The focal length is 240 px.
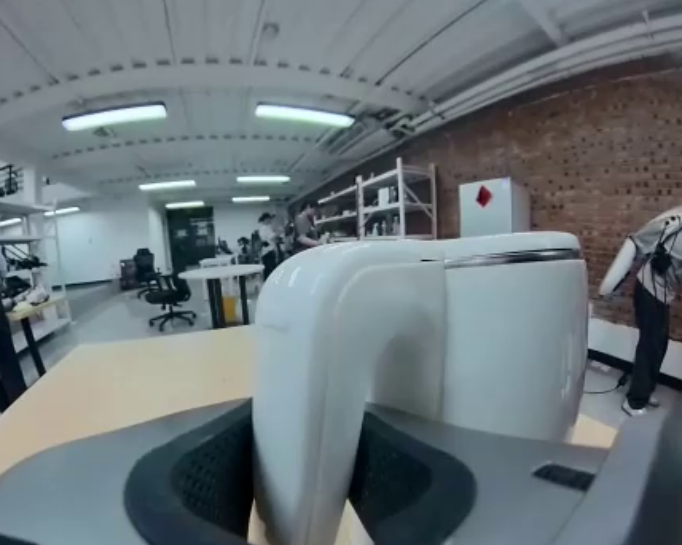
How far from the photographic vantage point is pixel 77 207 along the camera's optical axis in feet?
11.394

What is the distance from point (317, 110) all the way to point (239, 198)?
3439 millimetres

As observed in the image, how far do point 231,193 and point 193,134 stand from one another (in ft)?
6.092

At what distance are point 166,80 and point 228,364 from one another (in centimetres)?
277.2

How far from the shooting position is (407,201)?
128.36 inches

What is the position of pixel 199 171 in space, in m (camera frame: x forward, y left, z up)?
(4.465, 2.987, 2.270)

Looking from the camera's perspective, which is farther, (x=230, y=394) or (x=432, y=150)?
(x=432, y=150)

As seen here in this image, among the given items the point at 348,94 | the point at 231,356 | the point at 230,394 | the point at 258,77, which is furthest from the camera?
the point at 348,94

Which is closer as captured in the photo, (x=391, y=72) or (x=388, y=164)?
(x=391, y=72)

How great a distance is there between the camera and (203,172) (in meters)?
4.504

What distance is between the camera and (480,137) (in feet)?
8.449

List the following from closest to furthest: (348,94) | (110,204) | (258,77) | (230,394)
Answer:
(230,394) → (258,77) → (348,94) → (110,204)

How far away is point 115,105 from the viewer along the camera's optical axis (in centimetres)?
175.0

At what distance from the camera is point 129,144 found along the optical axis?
274.3cm

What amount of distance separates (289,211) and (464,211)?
4.248 m

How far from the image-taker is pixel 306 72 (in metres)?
2.213

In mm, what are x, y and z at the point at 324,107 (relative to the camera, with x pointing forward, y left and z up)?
(3080, 163, 2351)

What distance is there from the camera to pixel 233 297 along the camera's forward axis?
3.110 meters

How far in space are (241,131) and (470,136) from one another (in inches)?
132.39

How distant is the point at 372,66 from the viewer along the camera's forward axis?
223.6 centimetres

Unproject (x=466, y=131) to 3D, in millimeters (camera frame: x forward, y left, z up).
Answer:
(2715, -1609, 1745)

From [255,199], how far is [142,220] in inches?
108.72

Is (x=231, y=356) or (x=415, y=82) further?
(x=415, y=82)
